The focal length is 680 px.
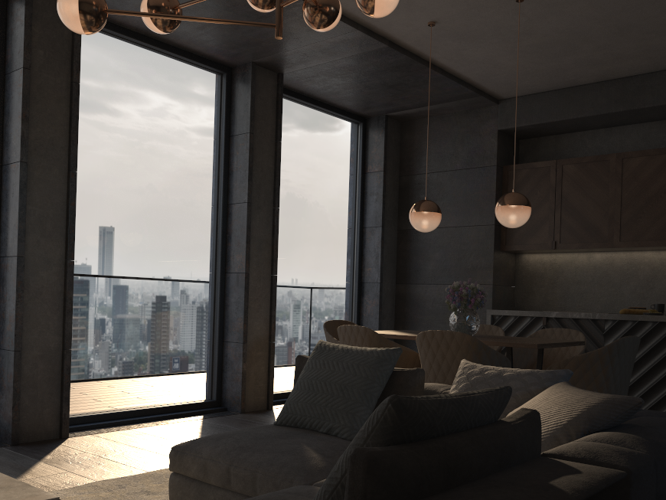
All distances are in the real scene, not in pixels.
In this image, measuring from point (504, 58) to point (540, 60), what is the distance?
1.02ft

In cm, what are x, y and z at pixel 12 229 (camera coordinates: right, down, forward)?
(-205, -13, 442)

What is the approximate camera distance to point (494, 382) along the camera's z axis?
2736 millimetres

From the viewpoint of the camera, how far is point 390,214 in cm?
745

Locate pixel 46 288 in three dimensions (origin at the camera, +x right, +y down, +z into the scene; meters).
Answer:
(-1.89, 0.26, 4.52)

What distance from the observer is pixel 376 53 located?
5.62 m

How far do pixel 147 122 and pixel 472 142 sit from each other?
3284mm

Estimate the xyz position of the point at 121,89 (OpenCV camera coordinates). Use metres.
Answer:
(-1.61, -1.22, 5.31)

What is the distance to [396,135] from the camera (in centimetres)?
758

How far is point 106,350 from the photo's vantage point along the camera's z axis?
5122 millimetres

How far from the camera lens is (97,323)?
16.6 feet

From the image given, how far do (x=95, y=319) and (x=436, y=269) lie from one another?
357 cm

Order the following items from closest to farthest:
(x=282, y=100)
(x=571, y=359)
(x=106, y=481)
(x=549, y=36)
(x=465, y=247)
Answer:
(x=106, y=481) < (x=571, y=359) < (x=549, y=36) < (x=282, y=100) < (x=465, y=247)

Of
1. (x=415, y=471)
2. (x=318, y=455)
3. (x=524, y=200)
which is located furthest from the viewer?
(x=524, y=200)

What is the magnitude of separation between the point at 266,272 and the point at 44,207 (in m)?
2.03

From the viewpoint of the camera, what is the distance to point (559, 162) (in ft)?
21.4

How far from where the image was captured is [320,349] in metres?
3.32

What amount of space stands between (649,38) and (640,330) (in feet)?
7.70

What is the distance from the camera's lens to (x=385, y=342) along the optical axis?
416 centimetres

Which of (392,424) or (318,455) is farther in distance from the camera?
(318,455)

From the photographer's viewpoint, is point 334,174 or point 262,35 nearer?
point 262,35

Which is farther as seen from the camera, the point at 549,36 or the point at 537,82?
the point at 537,82

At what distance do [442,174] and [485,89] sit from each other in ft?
3.34
